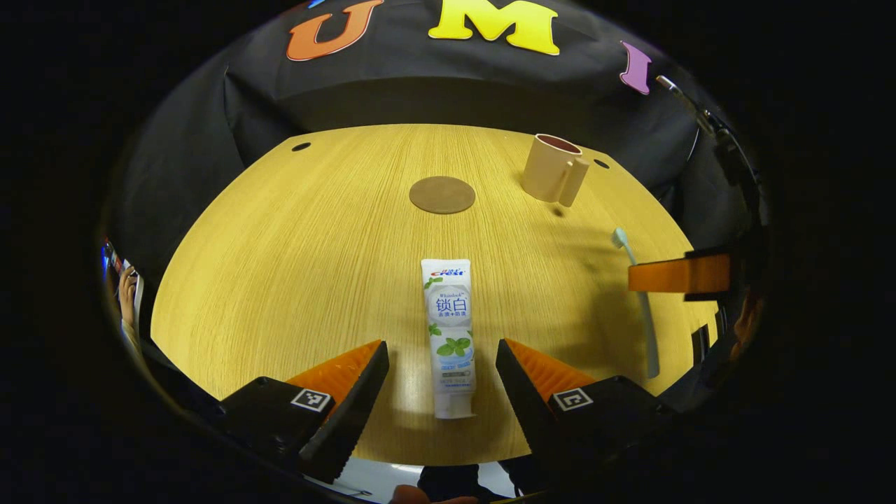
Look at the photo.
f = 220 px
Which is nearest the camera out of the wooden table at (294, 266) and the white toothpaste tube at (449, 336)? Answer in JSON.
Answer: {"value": "white toothpaste tube"}
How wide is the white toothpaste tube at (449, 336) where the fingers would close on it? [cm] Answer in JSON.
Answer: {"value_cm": 3.1}
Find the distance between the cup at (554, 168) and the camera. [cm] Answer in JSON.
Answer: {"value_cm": 25.6}
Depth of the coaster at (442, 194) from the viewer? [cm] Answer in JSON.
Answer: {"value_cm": 28.8}
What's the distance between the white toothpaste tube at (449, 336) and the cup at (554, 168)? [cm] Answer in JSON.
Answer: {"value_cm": 26.9}
